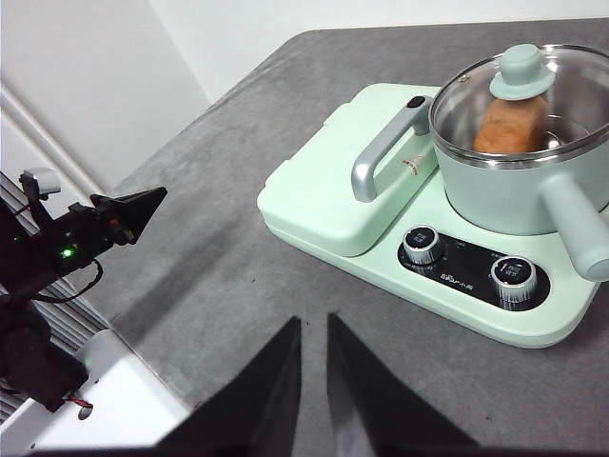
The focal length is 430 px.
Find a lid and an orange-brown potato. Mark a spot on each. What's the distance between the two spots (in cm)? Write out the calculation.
Lid: at (578, 94), depth ≈ 37.5 cm
Orange-brown potato: at (512, 129), depth ≈ 36.0 cm
Difference in the image plane ≈ 7.2 cm
Depth difference = 37.5 - 36.0 = 1.5 cm
Distance = √(difference in the image plane² + depth difference²) = √(7.2² + 1.5²) = 7.4 cm
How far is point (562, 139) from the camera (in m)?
0.387
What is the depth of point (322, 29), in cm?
103.1
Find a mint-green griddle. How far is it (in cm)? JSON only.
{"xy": [320, 202], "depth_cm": 46.3}
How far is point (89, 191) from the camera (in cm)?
143.3
